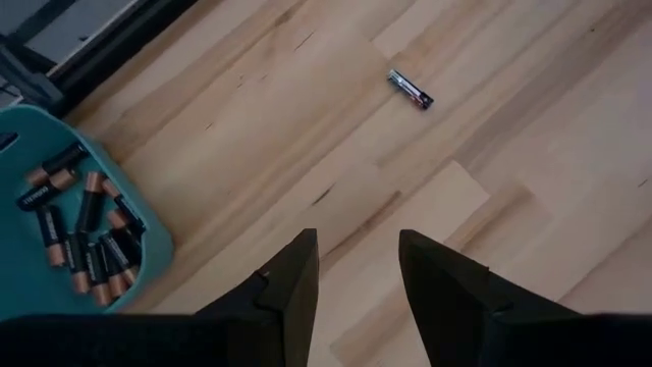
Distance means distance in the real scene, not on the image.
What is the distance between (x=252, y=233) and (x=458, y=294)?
0.714 feet

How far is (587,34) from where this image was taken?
0.271 m

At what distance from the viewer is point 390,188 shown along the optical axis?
266 millimetres

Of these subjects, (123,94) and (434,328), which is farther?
(123,94)

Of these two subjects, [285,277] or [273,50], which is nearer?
[285,277]

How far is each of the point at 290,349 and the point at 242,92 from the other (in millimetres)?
248

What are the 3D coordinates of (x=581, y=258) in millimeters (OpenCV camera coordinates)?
(197, 56, 255)

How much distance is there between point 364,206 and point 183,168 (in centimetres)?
15.2

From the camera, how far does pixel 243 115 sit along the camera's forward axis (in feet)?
0.904

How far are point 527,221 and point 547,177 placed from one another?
1.54 inches

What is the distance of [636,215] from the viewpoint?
0.256m

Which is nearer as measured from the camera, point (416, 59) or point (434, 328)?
point (434, 328)

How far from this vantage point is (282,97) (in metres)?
0.276

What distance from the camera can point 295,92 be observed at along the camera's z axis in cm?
27.6

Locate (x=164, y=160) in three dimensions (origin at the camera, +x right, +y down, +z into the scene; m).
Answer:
(-0.137, -0.022, 0.274)

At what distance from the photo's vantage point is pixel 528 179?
262 millimetres

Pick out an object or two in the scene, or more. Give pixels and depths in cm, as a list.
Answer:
- teal tray [70,220]: 26.8 cm
- lone dark battery [410,91]: 26.7 cm

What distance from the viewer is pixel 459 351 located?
0.224ft
